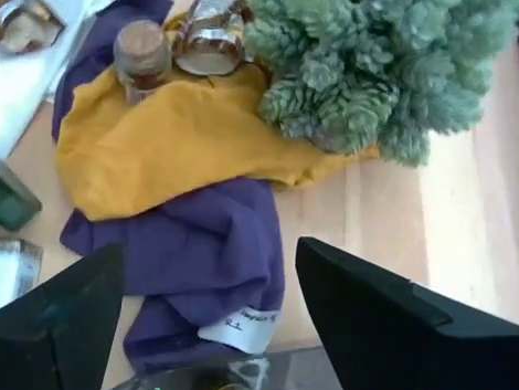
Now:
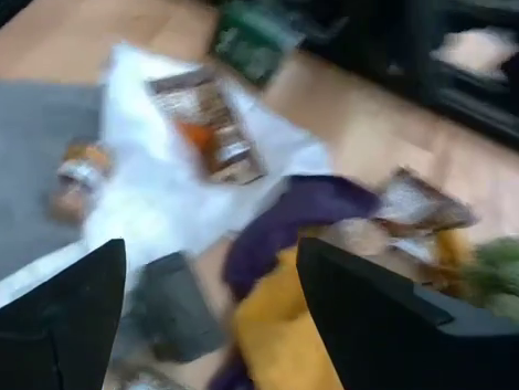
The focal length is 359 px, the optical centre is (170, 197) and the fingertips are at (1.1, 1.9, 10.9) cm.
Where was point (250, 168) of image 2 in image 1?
[40, 24]
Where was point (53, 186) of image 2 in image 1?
out of view
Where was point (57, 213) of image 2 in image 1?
out of view
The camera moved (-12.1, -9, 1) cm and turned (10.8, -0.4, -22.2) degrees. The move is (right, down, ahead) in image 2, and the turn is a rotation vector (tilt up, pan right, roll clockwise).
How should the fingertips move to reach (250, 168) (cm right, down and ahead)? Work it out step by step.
In image 1: (40, 24)
Lens distortion: small
Without the rotation = (40, 24) rotated by (-10.8, 0.4, 22.2) degrees = (109, 68)
Parallax in x = 109 - 250 = -141 px
Pixels from centre = 109 - 170 = -61 px
Depth = (focal length · move right - pixels from centre · move ahead) / parallax = (359 · (-12.1) - (-61) · 1) / (-141) = (-4343.9 - (-61)) / (-141) = -4282.9 / (-141) = 30.4 cm
Right of the camera = (x - centre x) · depth / focal length = (250 - 170) · 30.4 / 359 = 6.8 cm
Down from the camera = (y - centre y) · depth / focal length = (168 - 197) · 30.4 / 359 = -2.5 cm
From the fingertips = (right, down, depth) - fingertips = (6.8, -2.5, 30.4) - (1.1, 1.9, 10.9) = (5.7, -4.4, 19.5) cm
Would closing now pinch that exact spot? no
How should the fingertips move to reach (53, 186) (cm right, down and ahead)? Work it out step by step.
In image 1: out of view, so can't triangulate
Estimated depth ≈ 27.1 cm
Right of the camera = (x - centre x) · depth / focal length = (53 - 170) · 27.1 / 359 = -8.8 cm
Down from the camera = (y - centre y) · depth / focal length = (186 - 197) · 27.1 / 359 = -0.8 cm
From the fingertips = (right, down, depth) - fingertips = (-8.8, -0.8, 27.1) - (1.1, 1.9, 10.9) = (-9.9, -2.7, 16.2) cm
Would closing now pinch that exact spot? no
